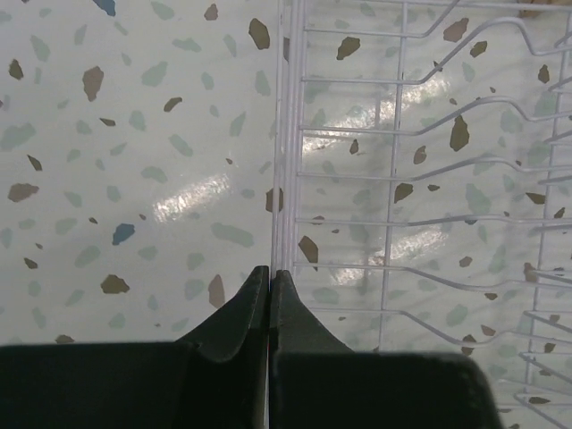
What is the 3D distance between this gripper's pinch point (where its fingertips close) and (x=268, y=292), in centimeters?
3.1

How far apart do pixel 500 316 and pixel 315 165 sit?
0.188m

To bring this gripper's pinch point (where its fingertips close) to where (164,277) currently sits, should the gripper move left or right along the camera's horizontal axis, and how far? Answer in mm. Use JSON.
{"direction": "left", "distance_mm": 83}

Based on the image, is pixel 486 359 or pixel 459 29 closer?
pixel 459 29

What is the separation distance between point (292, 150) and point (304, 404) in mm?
222

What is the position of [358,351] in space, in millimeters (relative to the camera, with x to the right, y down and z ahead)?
(50, 99, 257)

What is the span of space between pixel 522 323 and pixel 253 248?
219mm

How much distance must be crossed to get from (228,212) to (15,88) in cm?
16.2

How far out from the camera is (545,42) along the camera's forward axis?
24.4 cm

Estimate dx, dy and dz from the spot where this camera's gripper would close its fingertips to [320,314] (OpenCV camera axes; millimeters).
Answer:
(30, 48, 113)

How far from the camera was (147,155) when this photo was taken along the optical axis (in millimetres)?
239

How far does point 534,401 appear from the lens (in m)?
0.281

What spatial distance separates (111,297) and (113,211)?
63mm

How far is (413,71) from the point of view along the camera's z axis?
0.242m

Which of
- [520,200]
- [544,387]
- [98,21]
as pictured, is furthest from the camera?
[544,387]

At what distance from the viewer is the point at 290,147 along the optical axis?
0.243m

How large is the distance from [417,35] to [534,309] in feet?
0.741

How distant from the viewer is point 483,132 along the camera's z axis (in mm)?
250

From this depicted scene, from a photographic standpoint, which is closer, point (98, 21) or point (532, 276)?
point (98, 21)

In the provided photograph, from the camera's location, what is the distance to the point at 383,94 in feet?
0.796

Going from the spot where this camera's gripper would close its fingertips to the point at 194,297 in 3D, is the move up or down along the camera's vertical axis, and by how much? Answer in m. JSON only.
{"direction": "down", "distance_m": 0.034}

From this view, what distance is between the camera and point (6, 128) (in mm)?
231

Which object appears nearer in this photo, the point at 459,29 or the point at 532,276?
the point at 459,29

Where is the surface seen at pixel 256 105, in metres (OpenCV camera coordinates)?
(-0.024, -0.076, 0.239)

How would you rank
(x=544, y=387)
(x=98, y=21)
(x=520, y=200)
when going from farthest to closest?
1. (x=544, y=387)
2. (x=520, y=200)
3. (x=98, y=21)

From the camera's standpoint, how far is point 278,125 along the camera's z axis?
0.241 meters

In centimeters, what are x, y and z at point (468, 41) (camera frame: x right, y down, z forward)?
(12.4, -12.3, 24.1)
